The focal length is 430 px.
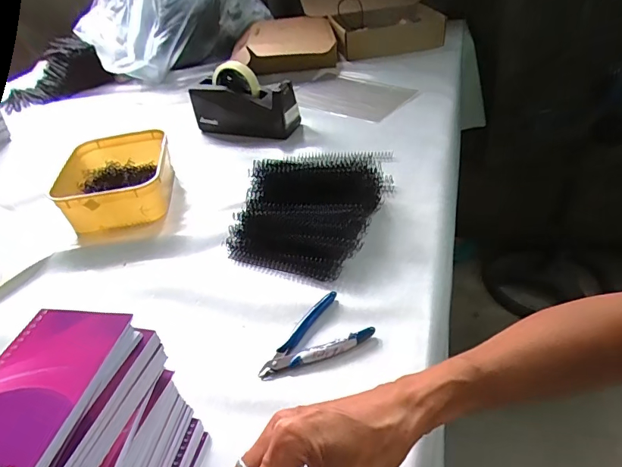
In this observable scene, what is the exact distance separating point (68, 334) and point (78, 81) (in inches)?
43.75

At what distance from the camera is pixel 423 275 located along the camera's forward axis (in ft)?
1.666

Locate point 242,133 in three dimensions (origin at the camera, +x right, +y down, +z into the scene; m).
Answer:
(-0.138, -0.199, 0.866)

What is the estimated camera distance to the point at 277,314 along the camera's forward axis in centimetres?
48.0

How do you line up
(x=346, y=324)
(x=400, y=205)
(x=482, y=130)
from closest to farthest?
(x=346, y=324), (x=400, y=205), (x=482, y=130)

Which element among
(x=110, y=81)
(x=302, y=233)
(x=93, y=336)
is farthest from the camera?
(x=110, y=81)

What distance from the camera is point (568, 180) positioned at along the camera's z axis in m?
1.492

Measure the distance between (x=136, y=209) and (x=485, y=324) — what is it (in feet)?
3.950

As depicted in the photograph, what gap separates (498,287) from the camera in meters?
1.581

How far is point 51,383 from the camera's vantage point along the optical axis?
26.8 centimetres

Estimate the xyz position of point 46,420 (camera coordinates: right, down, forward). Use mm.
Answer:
(-152, 107, 249)

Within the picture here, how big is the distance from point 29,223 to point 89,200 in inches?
5.89

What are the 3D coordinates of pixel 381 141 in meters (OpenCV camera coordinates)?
(0.132, -0.172, 0.813)

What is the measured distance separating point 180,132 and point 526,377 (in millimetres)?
835

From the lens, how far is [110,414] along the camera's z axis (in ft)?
0.913

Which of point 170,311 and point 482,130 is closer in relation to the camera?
point 170,311

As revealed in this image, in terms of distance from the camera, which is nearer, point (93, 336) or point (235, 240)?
point (93, 336)

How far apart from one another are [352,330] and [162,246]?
0.991 ft

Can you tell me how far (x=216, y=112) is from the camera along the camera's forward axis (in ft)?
2.795

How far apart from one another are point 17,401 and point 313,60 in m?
0.965

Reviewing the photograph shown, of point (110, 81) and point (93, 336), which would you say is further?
point (110, 81)

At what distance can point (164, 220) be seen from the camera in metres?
0.652

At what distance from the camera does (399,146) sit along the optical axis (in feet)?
2.446
